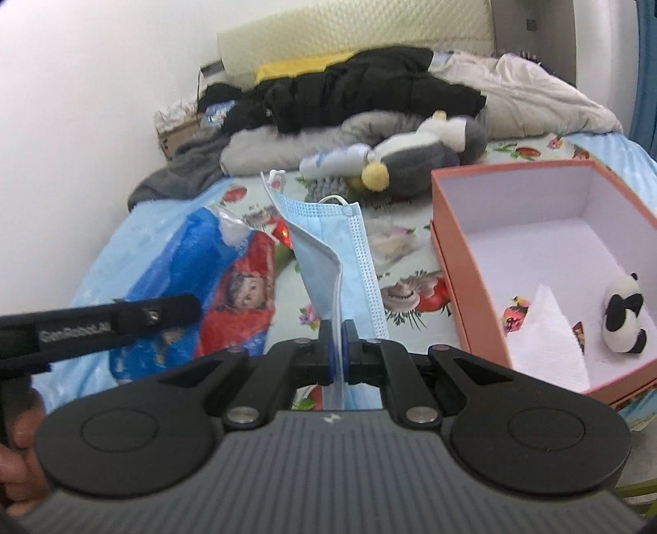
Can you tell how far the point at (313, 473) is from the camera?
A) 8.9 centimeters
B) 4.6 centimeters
B) 4.6 centimeters
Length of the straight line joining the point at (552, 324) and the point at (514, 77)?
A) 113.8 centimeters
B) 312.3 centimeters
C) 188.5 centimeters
A) 113.8 centimeters
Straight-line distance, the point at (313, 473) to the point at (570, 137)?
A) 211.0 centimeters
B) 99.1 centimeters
B) 99.1 centimeters
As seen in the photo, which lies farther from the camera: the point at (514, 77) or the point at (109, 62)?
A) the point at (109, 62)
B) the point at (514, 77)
A) the point at (109, 62)
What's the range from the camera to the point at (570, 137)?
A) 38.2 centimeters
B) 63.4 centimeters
B) 63.4 centimeters
